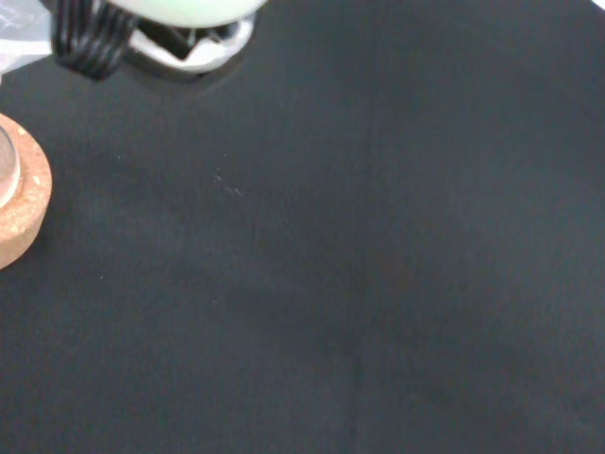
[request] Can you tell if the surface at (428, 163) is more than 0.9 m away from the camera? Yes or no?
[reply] no
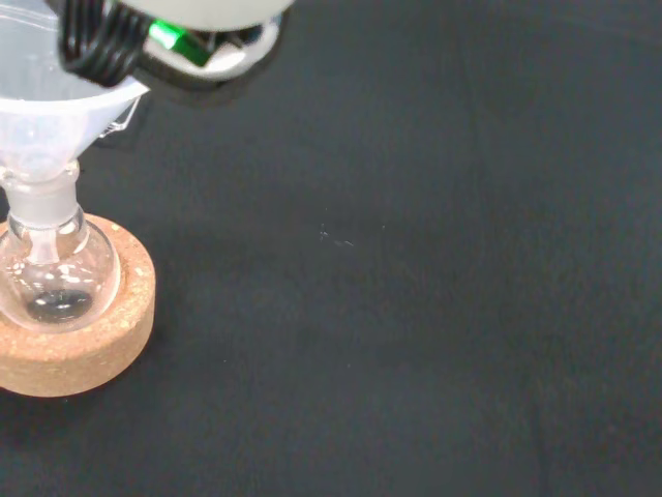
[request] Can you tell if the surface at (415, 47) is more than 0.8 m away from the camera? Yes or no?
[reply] no
